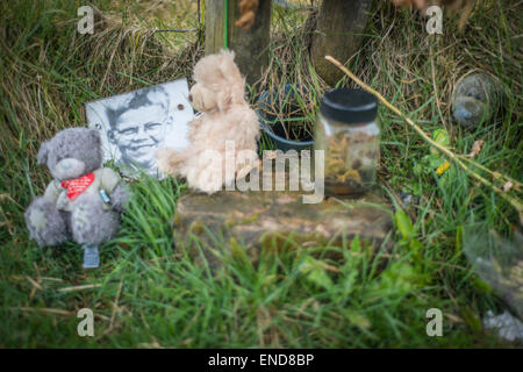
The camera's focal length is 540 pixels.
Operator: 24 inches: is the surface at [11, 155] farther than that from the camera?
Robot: Yes.
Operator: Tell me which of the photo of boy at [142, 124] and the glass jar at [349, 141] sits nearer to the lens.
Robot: The glass jar is closer to the camera.
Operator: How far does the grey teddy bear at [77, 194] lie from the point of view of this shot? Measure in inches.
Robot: 28.5 inches.
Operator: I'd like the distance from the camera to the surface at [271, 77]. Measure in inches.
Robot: 35.3 inches or so.
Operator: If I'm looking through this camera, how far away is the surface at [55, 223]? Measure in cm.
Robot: 71.8 centimetres from the camera.
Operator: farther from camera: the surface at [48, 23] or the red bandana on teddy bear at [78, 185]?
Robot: The surface at [48, 23], it's more distant.
